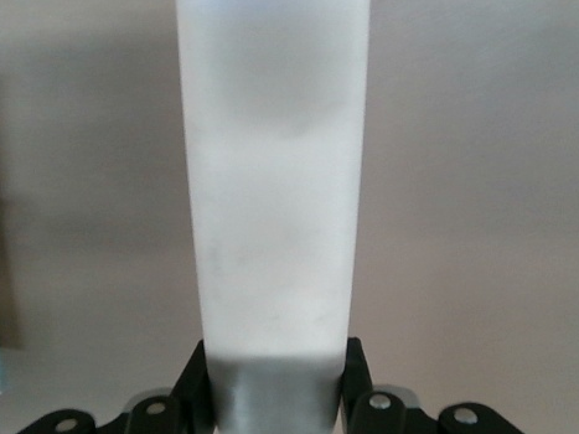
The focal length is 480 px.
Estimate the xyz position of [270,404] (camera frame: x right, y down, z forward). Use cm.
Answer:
(-0.5, 5.1, 13.4)

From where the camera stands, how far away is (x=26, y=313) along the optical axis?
1.190 ft

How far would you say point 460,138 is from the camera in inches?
12.14

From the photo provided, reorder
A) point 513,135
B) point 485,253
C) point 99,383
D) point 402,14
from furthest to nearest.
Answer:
point 99,383, point 485,253, point 513,135, point 402,14

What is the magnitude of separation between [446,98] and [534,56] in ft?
0.20

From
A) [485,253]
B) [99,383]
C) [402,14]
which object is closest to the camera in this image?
[402,14]

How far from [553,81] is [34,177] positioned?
345 mm

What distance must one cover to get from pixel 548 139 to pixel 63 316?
365mm

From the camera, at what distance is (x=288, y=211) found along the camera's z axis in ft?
0.38

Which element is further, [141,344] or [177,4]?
[141,344]

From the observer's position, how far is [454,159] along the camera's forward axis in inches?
12.36

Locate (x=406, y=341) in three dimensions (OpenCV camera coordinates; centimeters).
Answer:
(8.9, 9.4, 36.7)

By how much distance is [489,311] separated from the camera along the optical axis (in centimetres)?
35.9

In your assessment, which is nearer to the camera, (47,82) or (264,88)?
(264,88)

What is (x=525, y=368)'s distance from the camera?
14.91 inches

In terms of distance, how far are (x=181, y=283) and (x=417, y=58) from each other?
0.22 meters

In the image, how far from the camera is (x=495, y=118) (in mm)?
303

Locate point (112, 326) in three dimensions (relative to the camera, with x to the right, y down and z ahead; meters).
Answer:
(-0.131, 0.081, 0.365)

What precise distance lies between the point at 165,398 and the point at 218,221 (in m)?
0.05

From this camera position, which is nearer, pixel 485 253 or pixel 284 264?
pixel 284 264

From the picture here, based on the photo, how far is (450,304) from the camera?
14.02 inches

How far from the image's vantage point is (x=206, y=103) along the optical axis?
10.6cm

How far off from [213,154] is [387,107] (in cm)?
21.4
